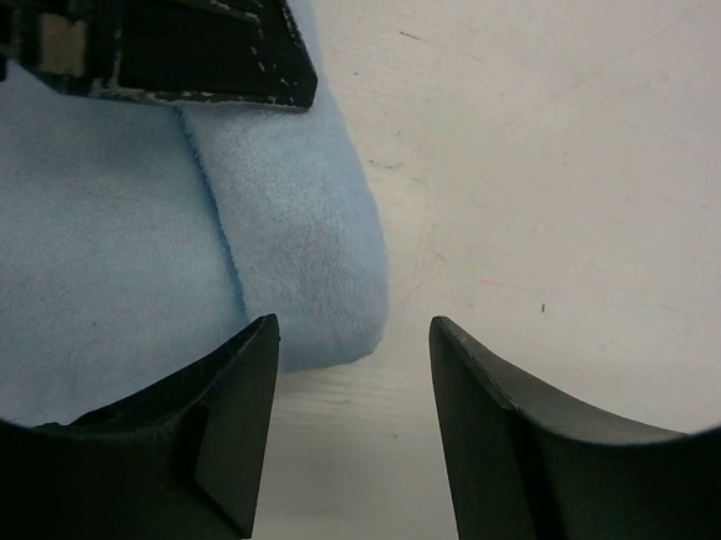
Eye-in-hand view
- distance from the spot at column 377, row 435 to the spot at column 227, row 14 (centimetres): 16.9
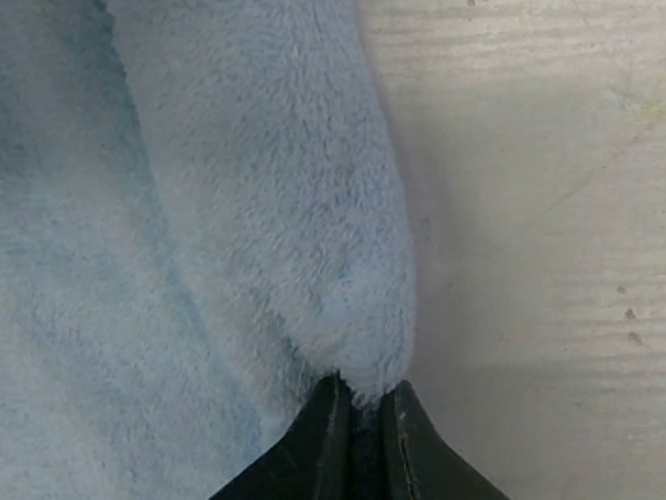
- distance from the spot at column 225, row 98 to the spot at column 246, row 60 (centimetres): 0.8
